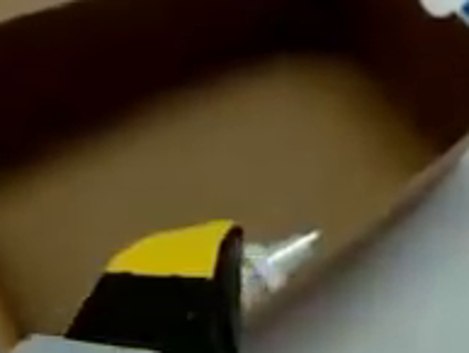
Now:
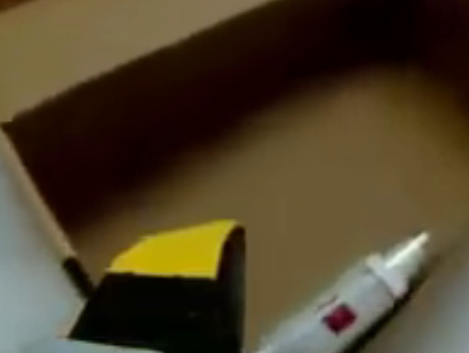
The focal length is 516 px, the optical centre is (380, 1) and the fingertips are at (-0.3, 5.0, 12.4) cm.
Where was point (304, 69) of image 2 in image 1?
[225, 51]
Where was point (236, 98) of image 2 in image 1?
[150, 73]
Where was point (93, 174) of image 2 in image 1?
out of view
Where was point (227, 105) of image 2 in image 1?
[140, 79]
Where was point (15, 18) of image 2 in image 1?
out of view
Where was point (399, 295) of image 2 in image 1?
[278, 291]
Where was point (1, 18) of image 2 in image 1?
out of view
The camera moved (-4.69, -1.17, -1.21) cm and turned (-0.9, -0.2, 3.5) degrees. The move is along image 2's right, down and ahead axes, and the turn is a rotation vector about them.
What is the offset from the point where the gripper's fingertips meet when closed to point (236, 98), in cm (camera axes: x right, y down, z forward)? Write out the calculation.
Match in image 1: (150, 73)
Lens distortion: too large to triangulate
Depth by eye ≈ 29.2 cm
Right of the camera ≈ -8.4 cm
Down from the camera ≈ 5.7 cm
From the fingertips = (right, down, depth) - fingertips = (-8.4, 5.7, 29.2) - (-0.3, 5.0, 12.4) = (-8.1, 0.7, 16.8) cm
Is that point where the fingertips would close? no
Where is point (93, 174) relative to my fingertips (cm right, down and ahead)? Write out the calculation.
Match in image 1: out of view, so can't triangulate
Depth by eye ≈ 21.5 cm
Right of the camera ≈ -14.1 cm
Down from the camera ≈ 8.5 cm
From the fingertips = (right, down, depth) - fingertips = (-14.1, 8.5, 21.5) - (-0.3, 5.0, 12.4) = (-13.8, 3.5, 9.1) cm
Is that point where the fingertips would close? no
